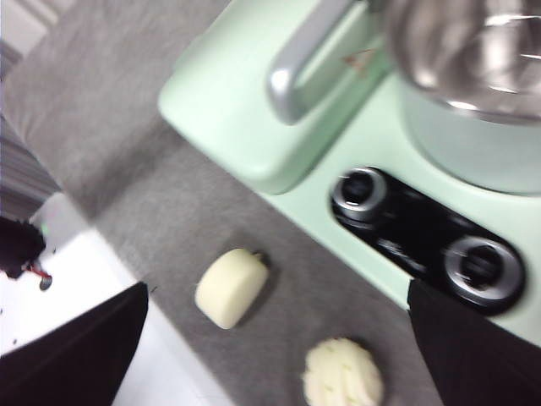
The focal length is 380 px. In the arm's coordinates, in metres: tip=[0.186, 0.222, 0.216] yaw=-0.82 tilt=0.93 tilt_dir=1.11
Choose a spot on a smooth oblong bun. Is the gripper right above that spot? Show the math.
Smooth oblong bun: pixel (230, 288)
Where the gripper would land: (389, 355)
Offset right in the image ≈ -0.111 m
Offset up in the image ≈ 0.049 m
Image right, in the arm's axes = (cos(yaw), sin(yaw)) = (cos(-0.82), sin(-0.82)) = (0.682, -0.731)
Image up, in the arm's axes = (-sin(yaw), cos(yaw)) = (0.731, 0.682)
Move = offset right · image right + offset up · image up = -0.111 · (0.682, -0.731) + 0.049 · (0.731, 0.682) = (-0.040, 0.115) m
Target = tip + move = (0.186, 0.222) + (-0.040, 0.115) = (0.146, 0.337) m
Length of the move = √((-0.040)² + 0.115²) = 0.122 m
Lined up (within 0.02 m)? 0.122 ≥ 0.02, so no
